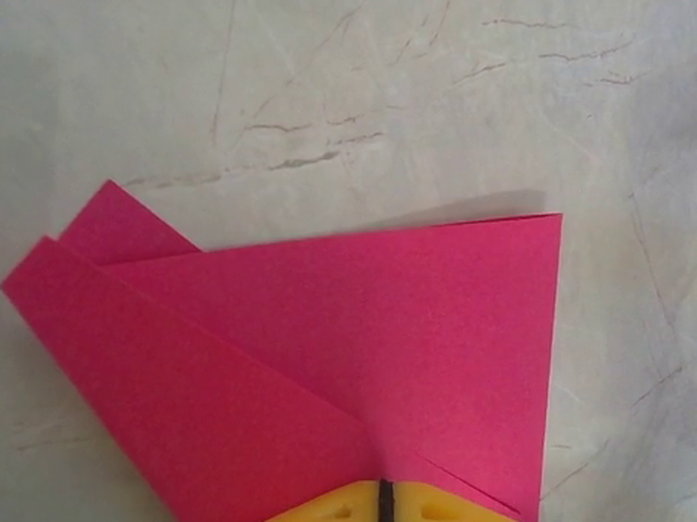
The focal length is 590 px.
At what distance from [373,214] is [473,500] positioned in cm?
5.8

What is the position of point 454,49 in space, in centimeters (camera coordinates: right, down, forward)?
(1.6, -3.2, 8.9)

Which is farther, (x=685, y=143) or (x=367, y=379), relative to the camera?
(x=685, y=143)

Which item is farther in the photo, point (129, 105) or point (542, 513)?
point (542, 513)

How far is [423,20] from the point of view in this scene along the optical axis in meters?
0.085

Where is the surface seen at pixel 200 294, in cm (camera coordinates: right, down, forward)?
(-1.8, 0.4, 7.1)

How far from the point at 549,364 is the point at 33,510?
0.090 m

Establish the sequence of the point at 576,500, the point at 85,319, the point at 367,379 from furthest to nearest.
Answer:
the point at 576,500
the point at 367,379
the point at 85,319

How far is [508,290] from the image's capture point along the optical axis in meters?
0.102

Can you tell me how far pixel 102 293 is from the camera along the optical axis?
6.5cm

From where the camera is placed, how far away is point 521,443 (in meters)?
0.111

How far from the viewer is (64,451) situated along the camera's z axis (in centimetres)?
6.5

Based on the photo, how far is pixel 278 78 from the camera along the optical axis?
7.4 cm

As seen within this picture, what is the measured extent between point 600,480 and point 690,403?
0.045 metres

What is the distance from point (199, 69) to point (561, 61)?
67 mm

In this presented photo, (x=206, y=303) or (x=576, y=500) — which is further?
(x=576, y=500)

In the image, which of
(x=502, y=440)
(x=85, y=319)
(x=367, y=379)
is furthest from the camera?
(x=502, y=440)

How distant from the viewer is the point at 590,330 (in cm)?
12.2

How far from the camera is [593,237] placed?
118 mm

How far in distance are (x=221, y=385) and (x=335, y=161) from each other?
0.107 ft

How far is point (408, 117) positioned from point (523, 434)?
0.065 metres

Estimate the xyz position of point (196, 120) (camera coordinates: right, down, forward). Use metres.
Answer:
(-0.017, -0.016, 0.069)

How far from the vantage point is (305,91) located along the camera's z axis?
76 millimetres
